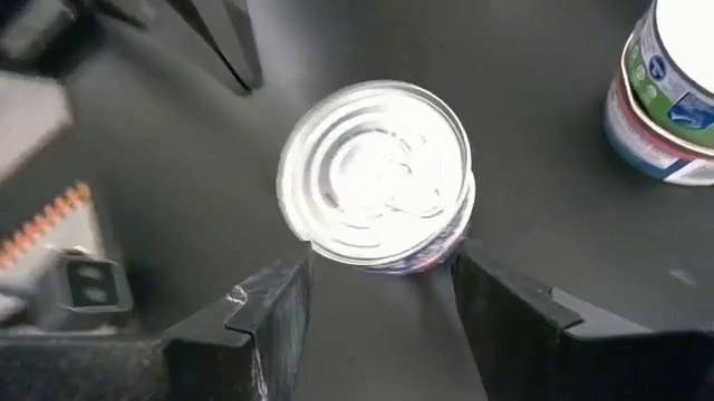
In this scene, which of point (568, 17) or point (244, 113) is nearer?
point (568, 17)

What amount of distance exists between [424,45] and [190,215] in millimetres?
214

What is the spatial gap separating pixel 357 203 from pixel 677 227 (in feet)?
0.53

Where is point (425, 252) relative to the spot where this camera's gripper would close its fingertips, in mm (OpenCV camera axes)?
(17, 3, 45)

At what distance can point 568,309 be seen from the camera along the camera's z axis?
0.223 feet

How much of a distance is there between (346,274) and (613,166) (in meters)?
0.16

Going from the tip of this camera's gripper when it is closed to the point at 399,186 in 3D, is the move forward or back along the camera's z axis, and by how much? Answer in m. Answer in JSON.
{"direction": "forward", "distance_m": 0.048}

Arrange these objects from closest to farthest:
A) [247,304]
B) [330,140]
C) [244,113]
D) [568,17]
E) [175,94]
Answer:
[247,304], [330,140], [568,17], [244,113], [175,94]

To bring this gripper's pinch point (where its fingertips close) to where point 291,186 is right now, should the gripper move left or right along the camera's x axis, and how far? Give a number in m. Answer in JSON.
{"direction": "left", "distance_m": 0.042}

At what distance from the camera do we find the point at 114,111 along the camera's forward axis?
1.150 ft

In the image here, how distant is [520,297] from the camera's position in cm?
7.2

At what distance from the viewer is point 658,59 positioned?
0.464ft

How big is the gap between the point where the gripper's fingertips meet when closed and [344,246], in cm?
4.8

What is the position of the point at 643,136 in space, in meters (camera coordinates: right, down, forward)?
(0.130, -0.029, 0.169)

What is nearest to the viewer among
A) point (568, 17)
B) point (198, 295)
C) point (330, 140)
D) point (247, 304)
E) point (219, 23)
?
point (247, 304)

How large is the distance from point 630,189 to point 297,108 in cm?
21.8

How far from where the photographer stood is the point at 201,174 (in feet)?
0.96

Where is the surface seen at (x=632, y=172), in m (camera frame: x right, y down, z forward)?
(0.145, -0.015, 0.196)

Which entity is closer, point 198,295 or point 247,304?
point 247,304

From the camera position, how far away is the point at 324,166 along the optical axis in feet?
0.56

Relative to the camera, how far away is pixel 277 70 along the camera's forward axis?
0.30 m

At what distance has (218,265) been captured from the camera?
0.26m

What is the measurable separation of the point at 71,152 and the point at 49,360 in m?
0.41

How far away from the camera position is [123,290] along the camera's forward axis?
26.6cm

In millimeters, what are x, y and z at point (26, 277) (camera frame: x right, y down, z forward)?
(-295, 69, 324)

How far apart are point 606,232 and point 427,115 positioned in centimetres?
11.6

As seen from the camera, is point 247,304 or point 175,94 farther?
point 175,94
